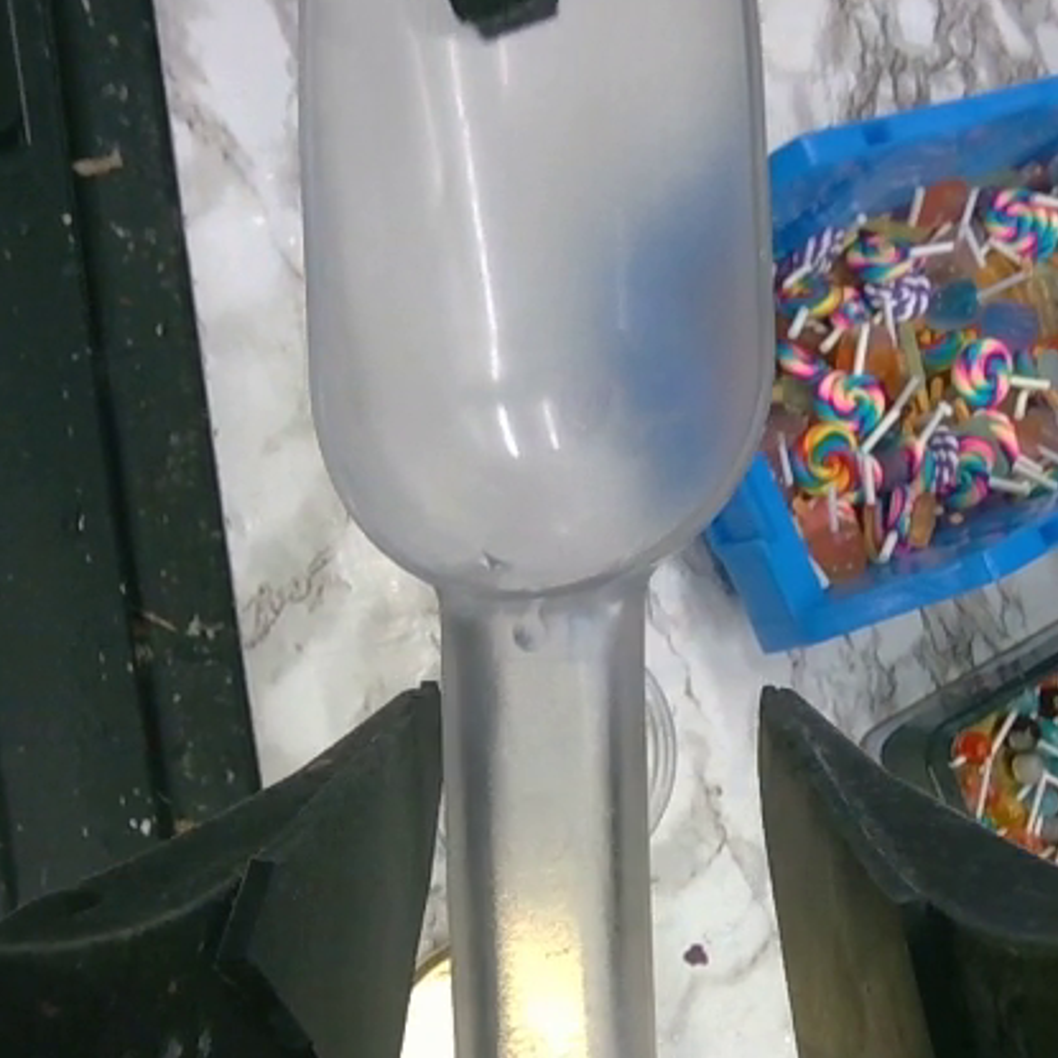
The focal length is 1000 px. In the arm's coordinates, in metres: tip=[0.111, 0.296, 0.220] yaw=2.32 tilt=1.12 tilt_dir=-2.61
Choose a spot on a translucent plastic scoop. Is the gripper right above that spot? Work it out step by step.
Translucent plastic scoop: pixel (536, 189)
Going straight down, the gripper lands at: (598, 711)
Error right in the image: about -0.019 m
Error up in the image: about 0.067 m
Image right, in the arm's axes = (cos(yaw), sin(yaw)) = (cos(2.32), sin(2.32)) = (-0.681, 0.732)
Image up, in the arm's axes = (-sin(yaw), cos(yaw)) = (-0.732, -0.681)
Move = error right * image right + error up * image up = -0.019 * (-0.681, 0.732) + 0.067 * (-0.732, -0.681) = (-0.036, -0.060) m
Goal = tip + move = (0.111, 0.296) + (-0.036, -0.060) = (0.075, 0.236) m
Distance to move = sqrt((-0.036)^2 + (-0.060)^2) = 0.070 m
Lined up (within 0.02 m)? 0.070 >= 0.02, so no
